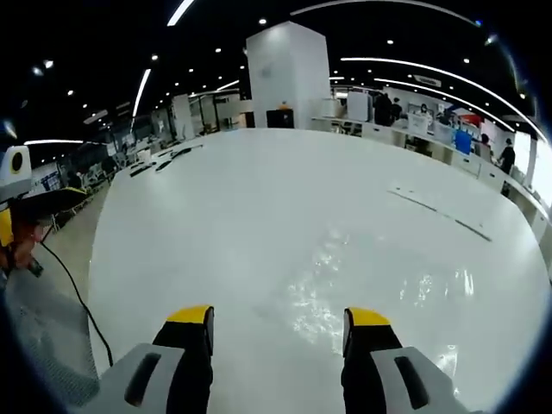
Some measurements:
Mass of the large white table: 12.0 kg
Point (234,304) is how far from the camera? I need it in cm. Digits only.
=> 16.7
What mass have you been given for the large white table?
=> 12.0 kg
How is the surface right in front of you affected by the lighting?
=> Bright glare and reflections
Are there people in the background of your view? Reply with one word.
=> Yes
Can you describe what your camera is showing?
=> A wide fisheye view shows two yellow-tipped gripper fingers over a large glossy white table, with a big indoor workspace, a white pillar and several people in the background.
